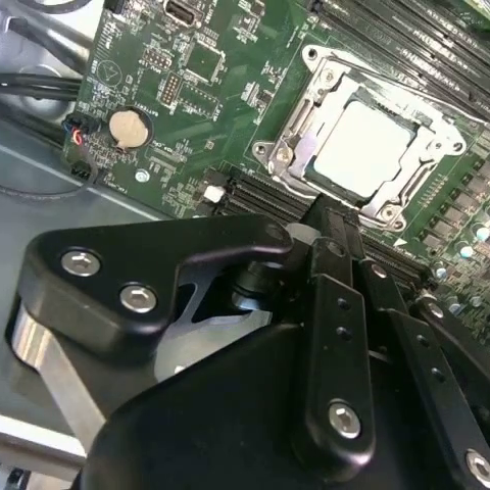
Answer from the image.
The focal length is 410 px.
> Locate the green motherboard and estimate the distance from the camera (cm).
(182, 62), 20.4 centimeters
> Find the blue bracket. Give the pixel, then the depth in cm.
not found
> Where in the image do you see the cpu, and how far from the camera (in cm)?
(361, 151), 21.9 centimeters
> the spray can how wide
not in frame
